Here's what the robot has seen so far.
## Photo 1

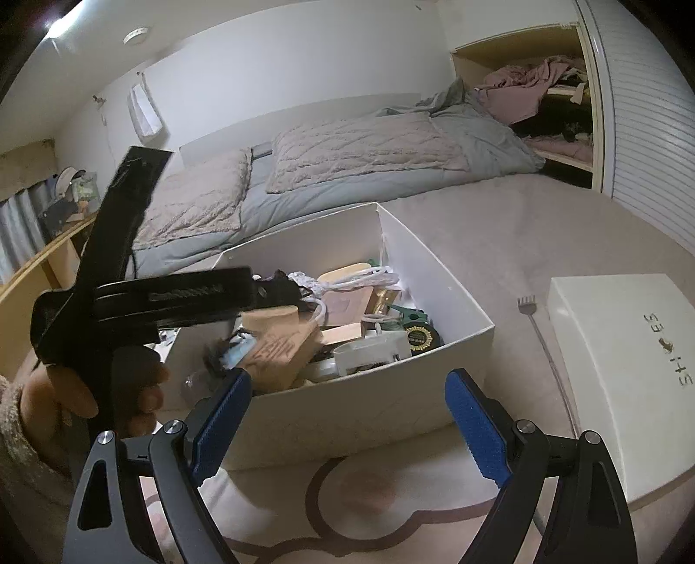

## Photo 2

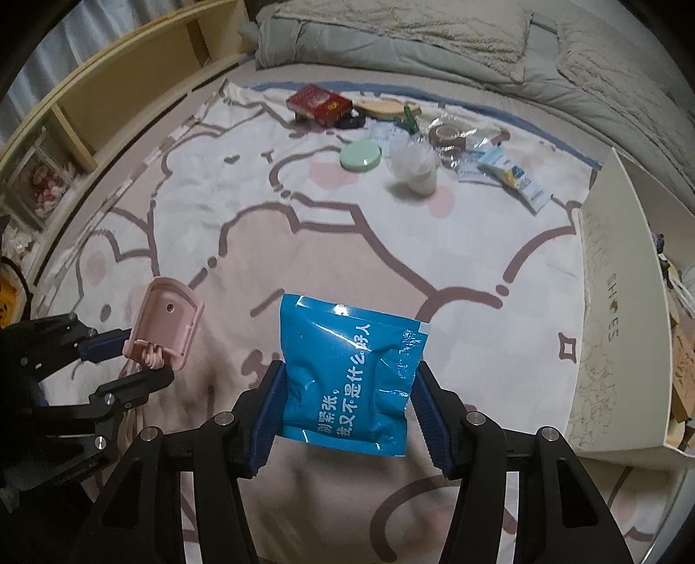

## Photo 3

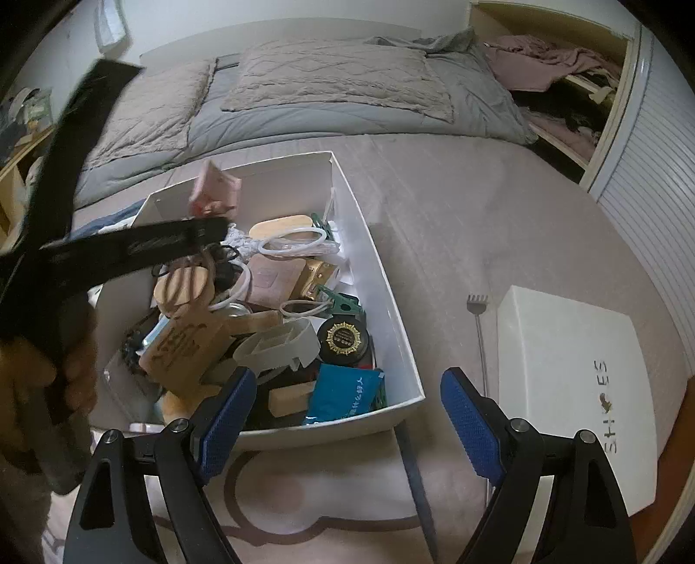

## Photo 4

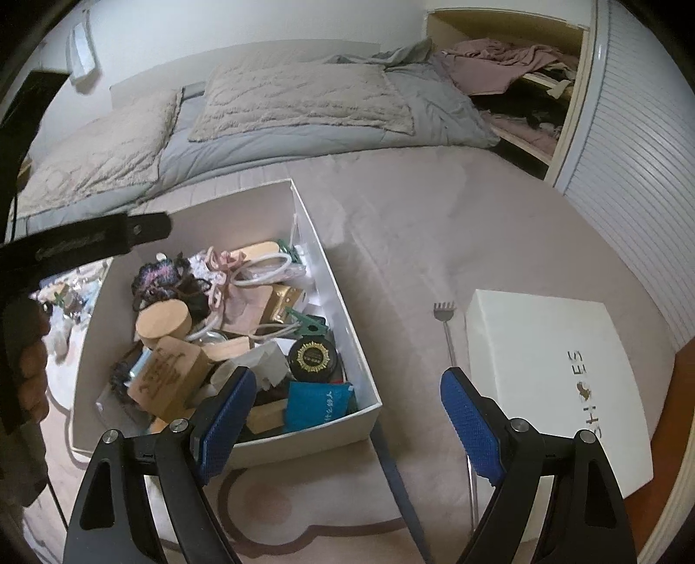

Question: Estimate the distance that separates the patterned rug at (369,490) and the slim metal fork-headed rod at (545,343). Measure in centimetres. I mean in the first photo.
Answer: 25.9 cm.

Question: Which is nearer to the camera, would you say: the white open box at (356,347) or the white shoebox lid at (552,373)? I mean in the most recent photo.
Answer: The white open box.

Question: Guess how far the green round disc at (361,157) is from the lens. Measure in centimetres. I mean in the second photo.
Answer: 28.4 cm.

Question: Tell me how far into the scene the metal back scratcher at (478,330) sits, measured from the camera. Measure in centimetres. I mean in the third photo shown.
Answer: 30.2 cm.

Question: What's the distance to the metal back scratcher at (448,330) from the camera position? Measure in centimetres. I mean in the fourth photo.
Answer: 33.0 cm.

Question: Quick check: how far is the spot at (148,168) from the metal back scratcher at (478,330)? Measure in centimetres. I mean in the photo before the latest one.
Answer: 85.8 cm.

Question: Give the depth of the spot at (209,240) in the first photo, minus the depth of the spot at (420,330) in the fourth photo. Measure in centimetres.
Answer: 41.7 cm.

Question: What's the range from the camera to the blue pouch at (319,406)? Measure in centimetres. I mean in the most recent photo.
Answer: 20.1 cm.

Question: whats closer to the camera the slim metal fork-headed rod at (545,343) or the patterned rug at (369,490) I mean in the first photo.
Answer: The patterned rug.

